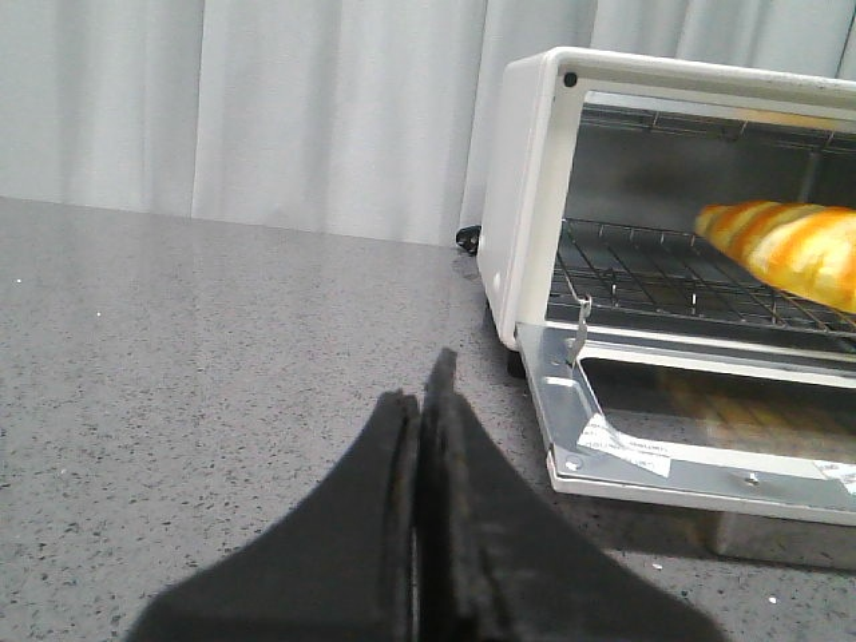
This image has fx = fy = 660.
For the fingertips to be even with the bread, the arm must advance 27.7 centimeters.
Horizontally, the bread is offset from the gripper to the right.
